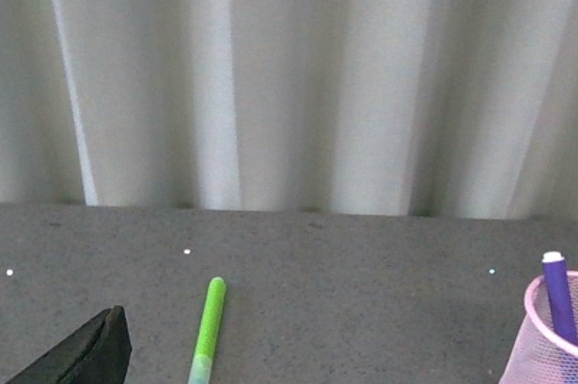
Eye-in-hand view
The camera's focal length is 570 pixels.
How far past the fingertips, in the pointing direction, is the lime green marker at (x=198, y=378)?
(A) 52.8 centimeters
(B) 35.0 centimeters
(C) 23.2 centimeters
C
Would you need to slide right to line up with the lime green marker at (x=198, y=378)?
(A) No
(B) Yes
A
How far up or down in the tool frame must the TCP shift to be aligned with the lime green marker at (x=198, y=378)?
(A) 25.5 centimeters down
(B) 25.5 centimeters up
A
